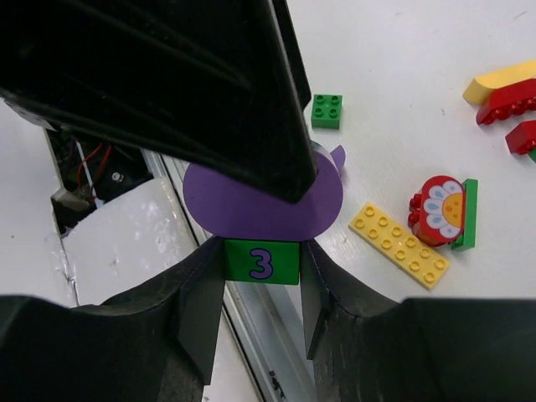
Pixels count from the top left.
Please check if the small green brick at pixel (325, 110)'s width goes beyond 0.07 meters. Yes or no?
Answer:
No
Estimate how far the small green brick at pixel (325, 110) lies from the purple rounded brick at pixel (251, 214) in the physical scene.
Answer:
About 0.258 meters
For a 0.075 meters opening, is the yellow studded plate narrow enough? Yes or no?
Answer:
Yes
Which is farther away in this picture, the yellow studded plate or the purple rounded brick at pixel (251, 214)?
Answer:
The yellow studded plate
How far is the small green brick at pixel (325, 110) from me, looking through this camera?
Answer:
About 0.358 meters
